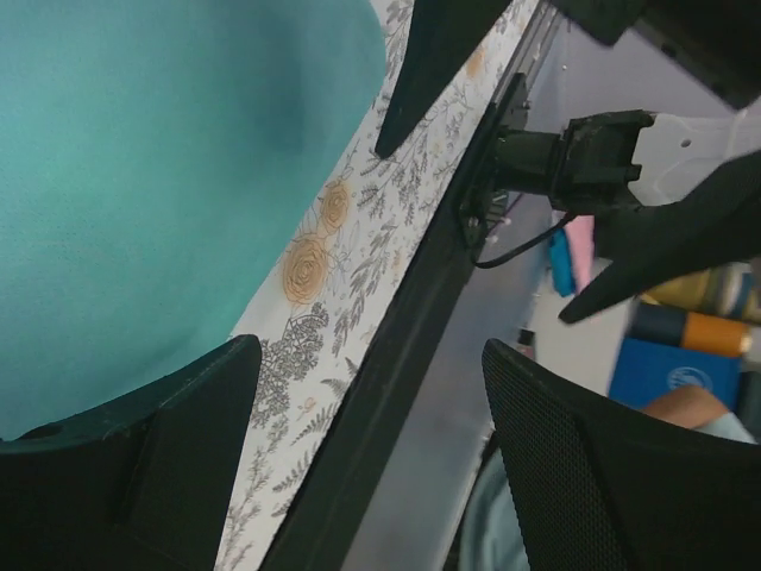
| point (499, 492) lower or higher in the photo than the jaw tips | Lower |
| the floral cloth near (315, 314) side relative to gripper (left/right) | Left |
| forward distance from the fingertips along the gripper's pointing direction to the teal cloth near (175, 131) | 2.0 in |
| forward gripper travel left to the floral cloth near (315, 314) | 3.4 in |
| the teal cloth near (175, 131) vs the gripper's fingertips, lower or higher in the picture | Higher |
